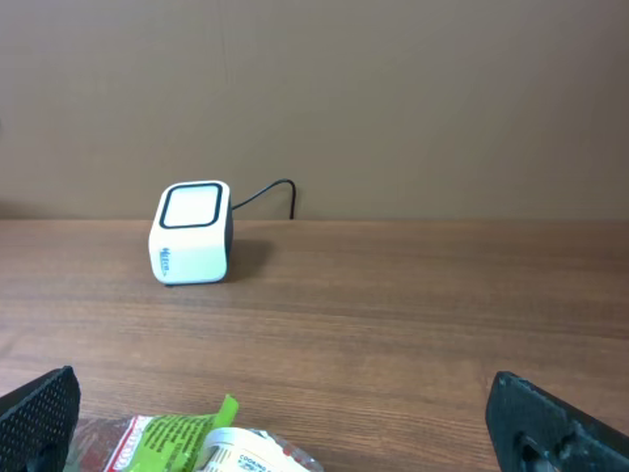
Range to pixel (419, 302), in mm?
441 mm.

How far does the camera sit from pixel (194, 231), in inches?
18.8 in.

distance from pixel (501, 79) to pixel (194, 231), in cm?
40.6 cm.

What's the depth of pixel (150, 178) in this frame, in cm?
65.2 cm.

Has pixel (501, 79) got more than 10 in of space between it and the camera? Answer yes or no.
Yes.

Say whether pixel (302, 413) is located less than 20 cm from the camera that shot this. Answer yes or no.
No.

